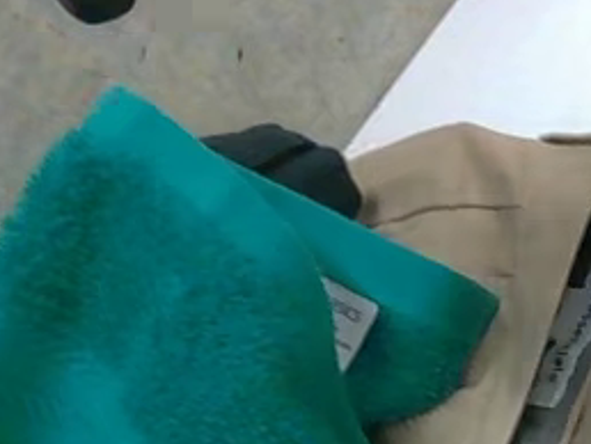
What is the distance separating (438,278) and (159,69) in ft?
1.314

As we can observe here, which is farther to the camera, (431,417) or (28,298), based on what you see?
(431,417)

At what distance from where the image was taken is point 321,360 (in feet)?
0.797

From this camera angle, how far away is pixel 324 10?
64.5cm

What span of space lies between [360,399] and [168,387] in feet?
0.257

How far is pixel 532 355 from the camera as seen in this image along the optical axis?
262mm

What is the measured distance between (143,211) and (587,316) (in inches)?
5.42

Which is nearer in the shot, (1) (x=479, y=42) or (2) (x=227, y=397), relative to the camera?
(2) (x=227, y=397)

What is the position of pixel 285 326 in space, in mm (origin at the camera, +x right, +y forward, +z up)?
(-2, 231, -26)

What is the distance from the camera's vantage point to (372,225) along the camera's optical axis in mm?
389

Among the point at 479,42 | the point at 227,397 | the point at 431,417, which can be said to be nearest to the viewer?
the point at 227,397

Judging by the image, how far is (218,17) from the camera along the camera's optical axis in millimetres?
636

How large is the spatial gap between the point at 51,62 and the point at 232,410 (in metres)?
0.459

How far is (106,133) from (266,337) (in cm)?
7.2

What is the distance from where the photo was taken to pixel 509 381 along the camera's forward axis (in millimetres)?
269

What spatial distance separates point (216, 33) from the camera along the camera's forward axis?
0.640m

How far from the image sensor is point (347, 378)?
0.286 m

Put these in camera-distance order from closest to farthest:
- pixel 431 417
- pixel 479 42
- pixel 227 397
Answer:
pixel 227 397
pixel 431 417
pixel 479 42

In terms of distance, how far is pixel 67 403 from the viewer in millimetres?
248

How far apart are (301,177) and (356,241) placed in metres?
0.064

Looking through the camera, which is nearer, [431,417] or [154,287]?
[154,287]

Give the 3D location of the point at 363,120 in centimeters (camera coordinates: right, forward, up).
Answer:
(5.1, 66.9, 7.6)

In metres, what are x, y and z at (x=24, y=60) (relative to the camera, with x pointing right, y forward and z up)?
(-0.175, 0.628, 0.106)
